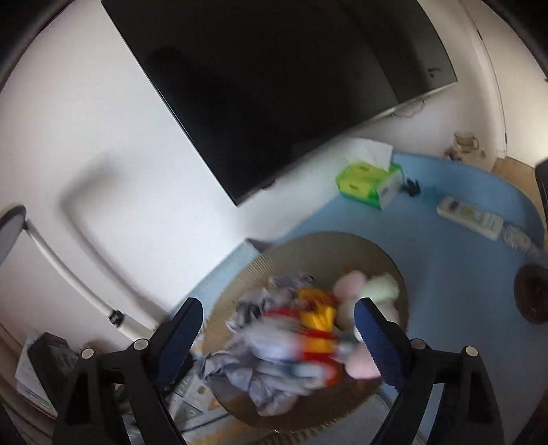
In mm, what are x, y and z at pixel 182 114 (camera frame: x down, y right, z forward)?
(-190, -141, 250)

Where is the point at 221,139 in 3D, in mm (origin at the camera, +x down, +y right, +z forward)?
(-154, -83, 284)

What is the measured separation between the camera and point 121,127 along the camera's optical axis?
291 mm

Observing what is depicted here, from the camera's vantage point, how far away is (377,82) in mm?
335

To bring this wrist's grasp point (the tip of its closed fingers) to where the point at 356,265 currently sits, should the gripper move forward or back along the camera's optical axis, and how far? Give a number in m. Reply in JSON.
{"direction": "forward", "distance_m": 0.133}

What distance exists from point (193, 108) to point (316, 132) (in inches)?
8.21

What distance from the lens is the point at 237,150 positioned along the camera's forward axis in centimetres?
29.9

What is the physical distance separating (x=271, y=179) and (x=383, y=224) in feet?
0.71

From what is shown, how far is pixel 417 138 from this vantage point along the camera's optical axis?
53.2 cm

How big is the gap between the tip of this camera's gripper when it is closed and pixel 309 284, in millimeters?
162

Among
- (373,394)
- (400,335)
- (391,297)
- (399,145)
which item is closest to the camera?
(400,335)

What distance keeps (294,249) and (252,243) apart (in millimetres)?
173

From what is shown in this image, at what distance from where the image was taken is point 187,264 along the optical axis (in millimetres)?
448

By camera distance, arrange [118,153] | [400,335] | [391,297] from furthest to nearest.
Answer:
[118,153] → [391,297] → [400,335]

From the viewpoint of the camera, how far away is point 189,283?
0.47m

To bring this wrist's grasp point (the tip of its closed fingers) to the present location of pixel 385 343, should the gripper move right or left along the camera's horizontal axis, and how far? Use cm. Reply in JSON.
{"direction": "right", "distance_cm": 4.5}

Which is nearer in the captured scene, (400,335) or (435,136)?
(400,335)

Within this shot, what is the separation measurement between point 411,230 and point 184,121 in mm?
403

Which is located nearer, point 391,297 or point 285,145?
point 391,297

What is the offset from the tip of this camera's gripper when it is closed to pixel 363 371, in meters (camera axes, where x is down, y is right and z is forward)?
(0.079, 0.077, 0.021)

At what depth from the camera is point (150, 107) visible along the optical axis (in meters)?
0.30

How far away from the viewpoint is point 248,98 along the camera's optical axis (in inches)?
10.75

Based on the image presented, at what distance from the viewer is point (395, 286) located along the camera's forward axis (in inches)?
7.33

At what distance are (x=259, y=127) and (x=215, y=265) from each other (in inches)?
12.29

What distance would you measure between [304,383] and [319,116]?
1.281ft

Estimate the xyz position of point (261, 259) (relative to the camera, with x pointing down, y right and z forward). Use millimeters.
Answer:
(30, -26, 353)
